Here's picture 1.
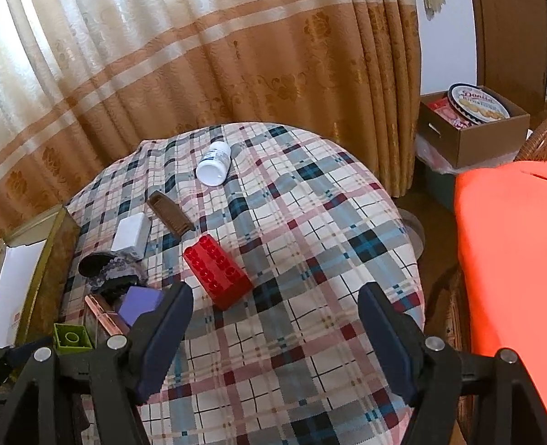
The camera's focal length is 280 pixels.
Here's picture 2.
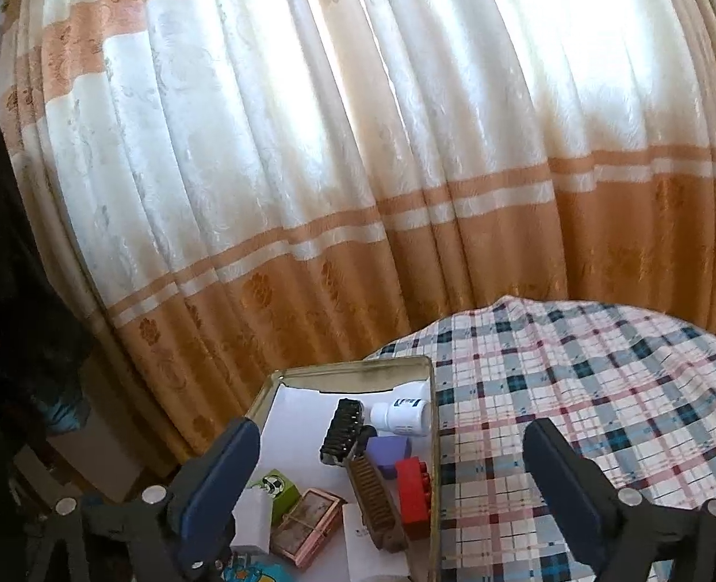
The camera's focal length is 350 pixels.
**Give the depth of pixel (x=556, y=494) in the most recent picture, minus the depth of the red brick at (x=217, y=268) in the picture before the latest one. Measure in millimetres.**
-136 mm

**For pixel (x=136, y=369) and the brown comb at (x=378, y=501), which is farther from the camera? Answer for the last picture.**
pixel (x=136, y=369)

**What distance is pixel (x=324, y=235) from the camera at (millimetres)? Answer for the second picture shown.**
693 mm

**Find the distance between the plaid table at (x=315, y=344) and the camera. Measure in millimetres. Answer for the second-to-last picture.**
157 mm

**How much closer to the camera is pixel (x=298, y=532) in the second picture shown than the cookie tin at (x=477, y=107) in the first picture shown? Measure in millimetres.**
463 mm

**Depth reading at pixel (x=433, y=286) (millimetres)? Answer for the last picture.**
667 mm

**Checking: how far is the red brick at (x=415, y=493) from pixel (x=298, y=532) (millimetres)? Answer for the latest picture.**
100 mm

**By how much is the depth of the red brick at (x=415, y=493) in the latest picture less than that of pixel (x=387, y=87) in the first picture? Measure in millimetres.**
421 mm

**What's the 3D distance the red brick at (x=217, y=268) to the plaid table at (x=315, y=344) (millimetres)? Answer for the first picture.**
94 mm

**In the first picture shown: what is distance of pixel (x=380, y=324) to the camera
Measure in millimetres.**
87 mm

